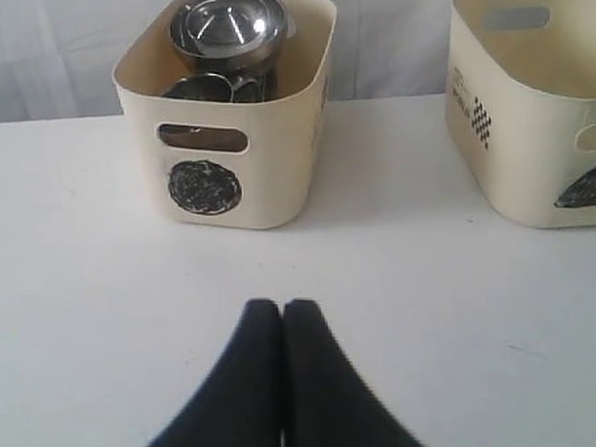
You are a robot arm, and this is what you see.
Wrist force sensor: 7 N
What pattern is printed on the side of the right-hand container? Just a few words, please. A black checkered pattern
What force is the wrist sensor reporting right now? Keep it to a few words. 7 N
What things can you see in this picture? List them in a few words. Two cream bins, metal bowl, dark items, white surface, dark gripper
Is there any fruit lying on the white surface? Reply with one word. No
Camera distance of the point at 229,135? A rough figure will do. About 53 centimeters.
